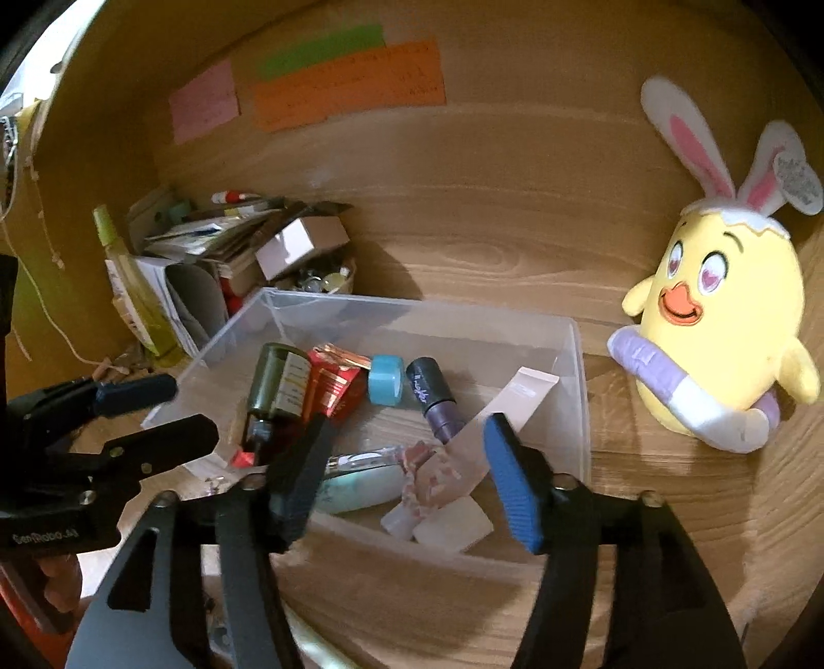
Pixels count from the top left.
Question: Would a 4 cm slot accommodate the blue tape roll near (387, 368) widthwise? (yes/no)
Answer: Yes

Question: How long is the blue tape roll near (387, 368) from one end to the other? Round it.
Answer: 4 cm

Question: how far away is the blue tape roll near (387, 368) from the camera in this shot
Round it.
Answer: 23 cm

